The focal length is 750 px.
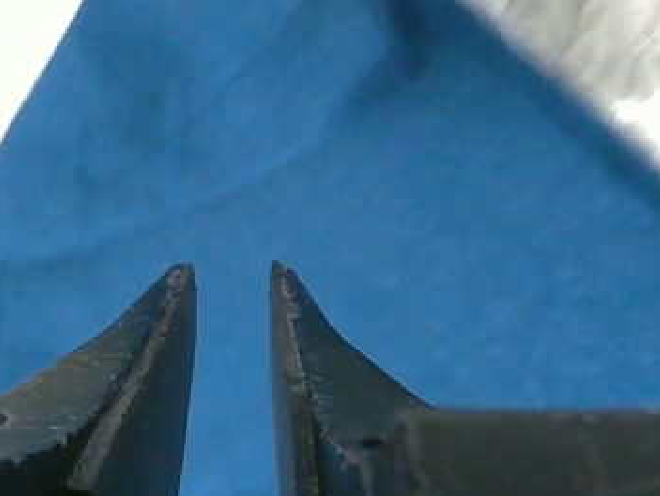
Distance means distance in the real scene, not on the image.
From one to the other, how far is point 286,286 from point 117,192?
107mm

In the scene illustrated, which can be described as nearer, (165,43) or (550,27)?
(550,27)

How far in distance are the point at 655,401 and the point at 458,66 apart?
100mm

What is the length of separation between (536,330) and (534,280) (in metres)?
0.015

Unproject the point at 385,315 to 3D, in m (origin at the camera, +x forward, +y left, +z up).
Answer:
(0.217, -0.015, -0.019)

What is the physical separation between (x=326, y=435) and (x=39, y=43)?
0.180 metres

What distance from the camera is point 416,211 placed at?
0.198 meters

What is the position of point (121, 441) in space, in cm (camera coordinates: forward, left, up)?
(8.5, 2.4, -2.2)

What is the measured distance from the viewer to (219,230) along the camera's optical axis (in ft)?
0.723

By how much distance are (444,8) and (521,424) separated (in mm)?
152

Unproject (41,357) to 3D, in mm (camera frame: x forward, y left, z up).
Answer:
(271, 107, -40)

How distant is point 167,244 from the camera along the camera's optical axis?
229mm

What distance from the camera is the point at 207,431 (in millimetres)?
261

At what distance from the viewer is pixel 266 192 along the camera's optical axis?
8.24 inches

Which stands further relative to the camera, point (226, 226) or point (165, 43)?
point (226, 226)

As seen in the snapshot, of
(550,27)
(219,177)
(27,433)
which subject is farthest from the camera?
(219,177)

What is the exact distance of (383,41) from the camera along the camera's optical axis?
17.9 centimetres

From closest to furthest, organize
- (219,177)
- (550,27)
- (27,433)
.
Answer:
(27,433), (550,27), (219,177)

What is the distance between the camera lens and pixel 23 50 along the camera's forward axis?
0.213 meters

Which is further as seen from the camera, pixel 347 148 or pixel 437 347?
pixel 437 347

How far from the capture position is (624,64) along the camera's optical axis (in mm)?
167

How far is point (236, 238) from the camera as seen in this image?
0.722 ft

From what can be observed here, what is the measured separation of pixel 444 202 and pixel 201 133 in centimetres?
6.9
